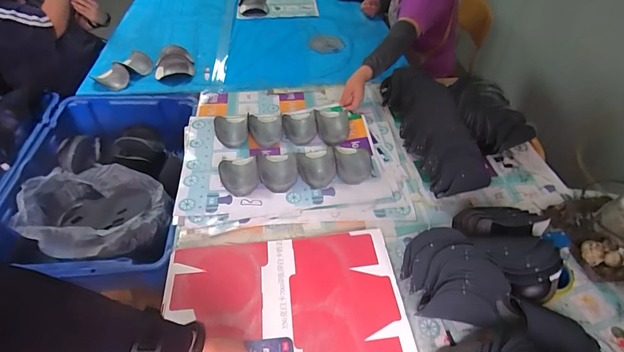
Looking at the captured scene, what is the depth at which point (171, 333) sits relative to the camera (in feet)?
1.526

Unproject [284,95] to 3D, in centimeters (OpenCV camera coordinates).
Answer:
(-9.6, -28.5, 124.5)

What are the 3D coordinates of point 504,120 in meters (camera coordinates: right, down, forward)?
(0.547, -0.156, 0.993)

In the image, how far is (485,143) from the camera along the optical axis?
1032mm

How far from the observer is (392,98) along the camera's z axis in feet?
3.945

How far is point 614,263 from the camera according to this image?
0.749 m

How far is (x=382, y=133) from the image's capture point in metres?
1.110

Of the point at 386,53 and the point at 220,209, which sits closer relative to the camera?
the point at 220,209

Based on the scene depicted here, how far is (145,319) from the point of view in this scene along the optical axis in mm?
442

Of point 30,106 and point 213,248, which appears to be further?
point 30,106

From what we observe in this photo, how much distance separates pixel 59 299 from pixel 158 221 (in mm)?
522

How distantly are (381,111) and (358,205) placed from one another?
1.488 ft

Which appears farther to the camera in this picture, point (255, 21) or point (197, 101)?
point (255, 21)

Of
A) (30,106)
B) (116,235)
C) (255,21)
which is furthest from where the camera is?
(255,21)

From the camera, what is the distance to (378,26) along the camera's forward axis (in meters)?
1.796

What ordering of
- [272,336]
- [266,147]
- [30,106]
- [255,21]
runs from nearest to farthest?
[272,336] < [266,147] < [30,106] < [255,21]

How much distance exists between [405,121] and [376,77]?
0.275m

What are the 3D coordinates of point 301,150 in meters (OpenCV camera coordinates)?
(-0.030, -0.077, 1.031)

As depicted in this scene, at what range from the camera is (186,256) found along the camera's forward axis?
0.777 meters

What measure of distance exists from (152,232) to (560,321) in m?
0.892

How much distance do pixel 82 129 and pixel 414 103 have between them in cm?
113.4

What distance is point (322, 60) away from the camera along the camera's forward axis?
1537 mm

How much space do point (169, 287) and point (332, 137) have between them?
607 millimetres
